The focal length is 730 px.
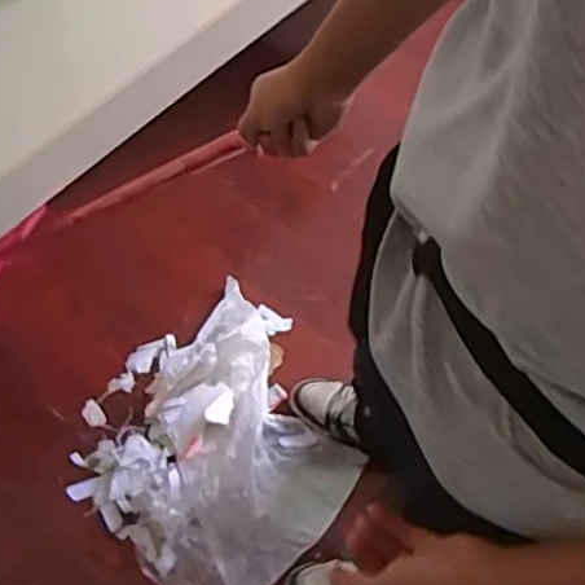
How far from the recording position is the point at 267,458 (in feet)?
4.152

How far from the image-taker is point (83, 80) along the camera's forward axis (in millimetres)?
1082

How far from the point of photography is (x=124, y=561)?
124.5 cm

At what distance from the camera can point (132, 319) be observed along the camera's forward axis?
147.8 centimetres

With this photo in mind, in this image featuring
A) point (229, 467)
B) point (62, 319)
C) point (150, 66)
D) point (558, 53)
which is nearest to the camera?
point (558, 53)

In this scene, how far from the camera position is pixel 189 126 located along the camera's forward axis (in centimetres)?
126.5

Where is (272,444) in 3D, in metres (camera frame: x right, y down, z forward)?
(-0.036, 0.272, 1.291)

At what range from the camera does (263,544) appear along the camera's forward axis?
1.200 metres

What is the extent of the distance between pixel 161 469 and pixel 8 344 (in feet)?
1.325

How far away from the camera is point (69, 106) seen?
1.048 m

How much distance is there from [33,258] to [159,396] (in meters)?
0.381

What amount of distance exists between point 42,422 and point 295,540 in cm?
53.5

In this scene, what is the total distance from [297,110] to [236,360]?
80.4 centimetres

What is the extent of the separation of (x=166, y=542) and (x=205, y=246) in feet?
2.004

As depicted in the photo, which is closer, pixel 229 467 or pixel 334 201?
pixel 229 467

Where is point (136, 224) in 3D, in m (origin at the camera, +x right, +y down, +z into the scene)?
(-0.321, -0.140, 1.503)

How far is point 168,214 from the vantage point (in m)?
1.525

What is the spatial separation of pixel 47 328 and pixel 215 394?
379 millimetres

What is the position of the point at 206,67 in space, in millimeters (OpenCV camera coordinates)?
(-147, -384, 1252)

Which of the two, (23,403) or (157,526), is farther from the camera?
(23,403)

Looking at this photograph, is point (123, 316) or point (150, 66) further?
point (123, 316)

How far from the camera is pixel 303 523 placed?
1.221 m

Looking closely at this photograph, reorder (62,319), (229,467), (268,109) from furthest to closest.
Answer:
(62,319)
(229,467)
(268,109)
